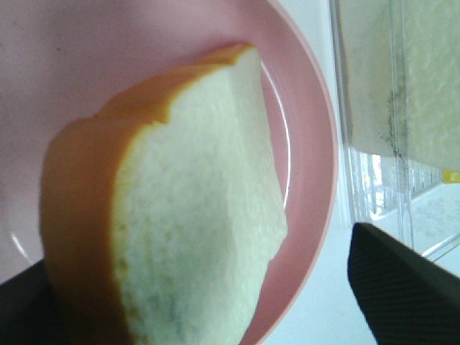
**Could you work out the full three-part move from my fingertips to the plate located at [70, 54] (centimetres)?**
left by 6.4 cm; up by 6.0 cm; forward by 5.0 cm

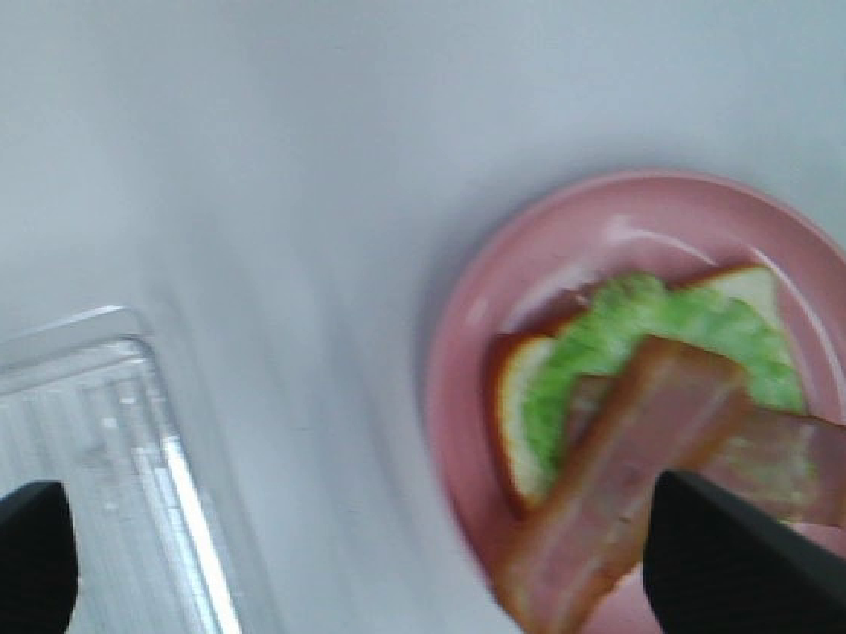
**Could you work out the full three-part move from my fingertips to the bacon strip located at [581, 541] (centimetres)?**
right by 8.8 cm; down by 10.8 cm; forward by 14.3 cm

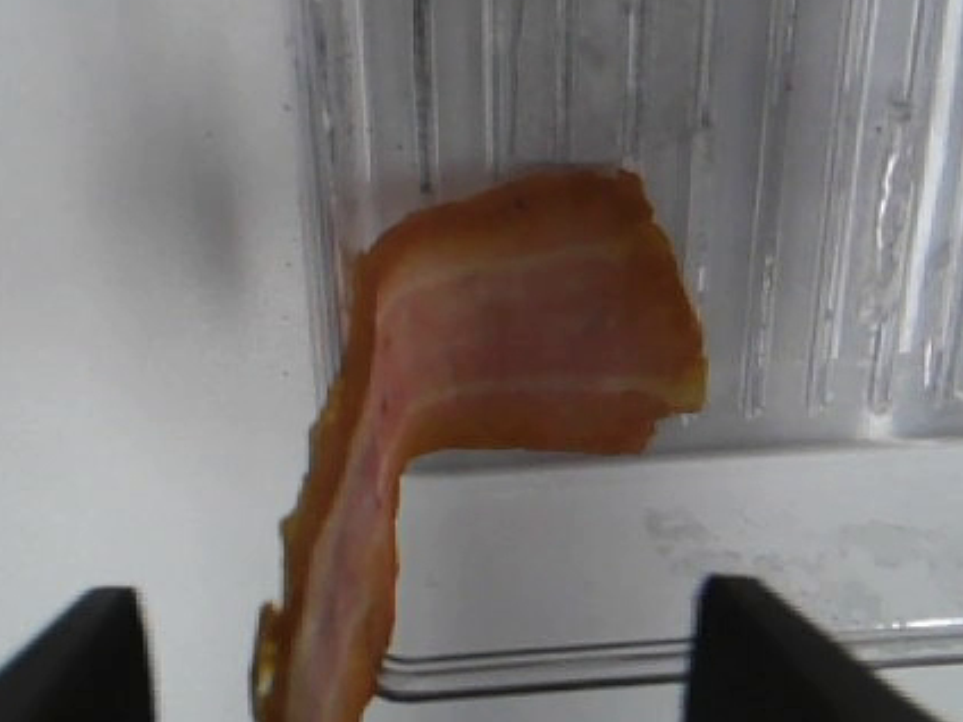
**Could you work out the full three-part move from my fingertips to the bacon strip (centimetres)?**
right by 1.9 cm; up by 1.6 cm; forward by 7.1 cm

